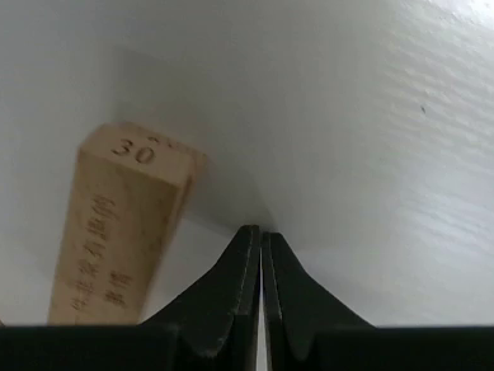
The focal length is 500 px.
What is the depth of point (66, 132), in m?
0.140
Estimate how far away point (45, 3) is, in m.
0.123
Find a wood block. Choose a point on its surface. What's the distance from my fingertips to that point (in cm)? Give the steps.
Where the fingertips would meet: pixel (257, 241), depth ≈ 14.9 cm
Wood block: pixel (135, 174), depth ≈ 11.3 cm
Ahead = object depth - fingertip depth = 11.3 - 14.9 = -3.6 cm
Right of the fingertips ≈ -2.7 cm
Down from the fingertips ≈ -2.0 cm
Total distance = √(ahead² + right² + down²) = √((-3.6)² + (-2.7)² + (-2.0)²) = 4.9 cm
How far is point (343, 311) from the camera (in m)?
0.084
